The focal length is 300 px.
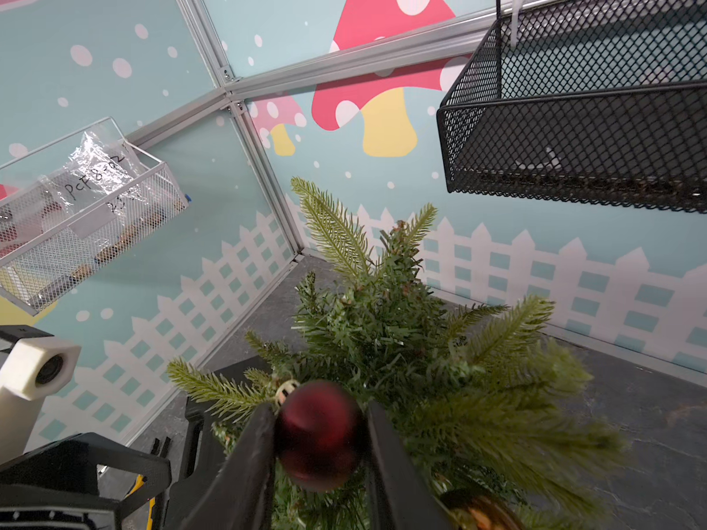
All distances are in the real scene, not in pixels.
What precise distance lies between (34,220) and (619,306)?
86.1 centimetres

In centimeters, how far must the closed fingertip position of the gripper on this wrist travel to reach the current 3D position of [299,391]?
2.3

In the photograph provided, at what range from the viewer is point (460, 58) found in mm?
382

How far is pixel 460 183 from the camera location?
28.4 cm

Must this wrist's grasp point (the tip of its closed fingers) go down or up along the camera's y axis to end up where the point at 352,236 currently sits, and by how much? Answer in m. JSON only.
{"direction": "up", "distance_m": 0.070}

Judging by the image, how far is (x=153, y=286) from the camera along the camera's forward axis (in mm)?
593

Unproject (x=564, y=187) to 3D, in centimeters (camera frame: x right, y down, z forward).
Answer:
(15.8, -5.5, 24.2)

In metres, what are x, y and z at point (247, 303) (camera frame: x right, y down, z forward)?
(-0.298, 0.098, 0.801)

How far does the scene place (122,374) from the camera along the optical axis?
58.4 cm

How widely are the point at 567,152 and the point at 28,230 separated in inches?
25.30

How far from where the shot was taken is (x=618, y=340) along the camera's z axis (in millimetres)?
505

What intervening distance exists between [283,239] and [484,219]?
54.3 centimetres

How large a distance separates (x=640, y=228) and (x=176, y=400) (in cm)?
80.4

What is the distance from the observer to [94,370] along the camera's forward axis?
54.1 centimetres

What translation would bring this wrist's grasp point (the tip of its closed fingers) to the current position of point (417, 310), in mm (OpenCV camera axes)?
(38, -26, 67)

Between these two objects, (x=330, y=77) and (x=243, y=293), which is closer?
(x=330, y=77)

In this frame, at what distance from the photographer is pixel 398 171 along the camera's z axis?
538 mm

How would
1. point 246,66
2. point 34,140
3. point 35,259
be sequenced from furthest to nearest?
point 246,66, point 34,140, point 35,259

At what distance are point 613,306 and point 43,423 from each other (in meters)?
0.974

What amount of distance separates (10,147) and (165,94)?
254 millimetres

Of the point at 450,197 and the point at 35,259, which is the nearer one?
the point at 35,259

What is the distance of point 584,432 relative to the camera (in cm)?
10.8

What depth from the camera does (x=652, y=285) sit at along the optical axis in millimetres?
430

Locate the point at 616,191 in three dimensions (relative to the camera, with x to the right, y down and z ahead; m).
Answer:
(0.182, -0.048, 0.227)

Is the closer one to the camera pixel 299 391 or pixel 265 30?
pixel 299 391

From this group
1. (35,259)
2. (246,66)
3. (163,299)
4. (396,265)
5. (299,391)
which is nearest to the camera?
(299,391)

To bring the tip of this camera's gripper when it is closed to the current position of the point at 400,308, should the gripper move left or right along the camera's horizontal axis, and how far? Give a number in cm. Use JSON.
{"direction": "right", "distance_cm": 2.9}
